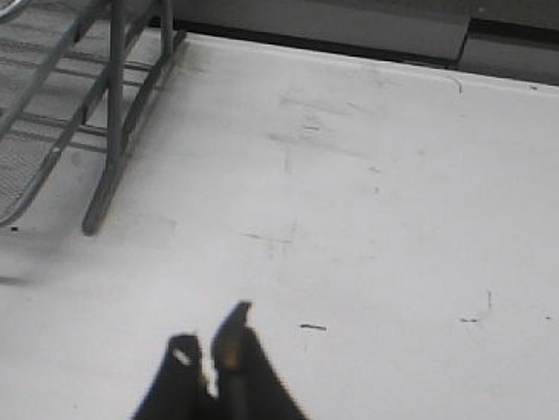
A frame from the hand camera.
Which object has the greater depth, pixel <423, 233> or pixel <408, 324>? -> pixel <423, 233>
Which object has the greater depth, pixel <452, 414> or pixel <503, 255>? -> pixel <503, 255>
Which object has the greater depth, pixel <379, 371> or pixel <261, 413>? -> pixel <379, 371>
Based on this photo, what's the distance between pixel <261, 413> and pixel <408, 324> (metres)? Leave out the unit. -> 0.385
Compute the depth of pixel <418, 146> in camera coordinates. Give it in metres. Leave out the unit. -> 0.618
Pixel <423, 233> and pixel <418, 146>: distance (metres)? Leave out the unit. -> 0.109
